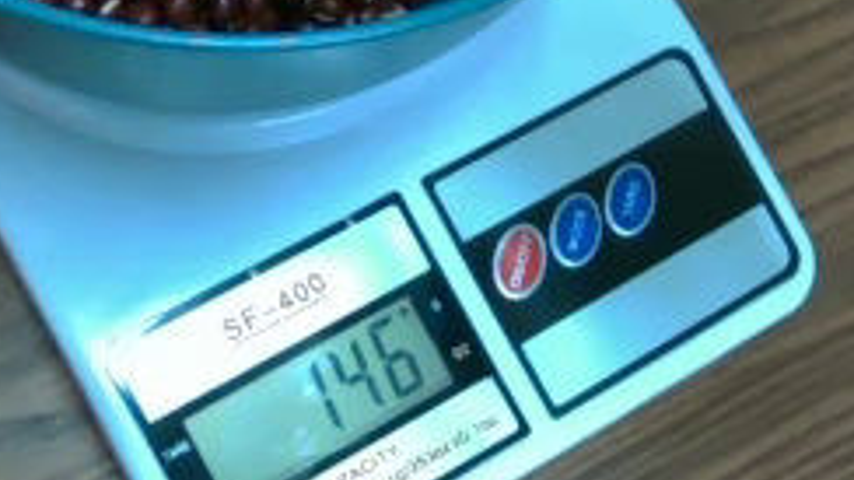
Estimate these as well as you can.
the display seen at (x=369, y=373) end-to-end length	5.1 centimeters
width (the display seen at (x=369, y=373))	2.1 centimeters
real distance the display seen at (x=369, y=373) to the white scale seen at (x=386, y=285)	1.8 centimeters
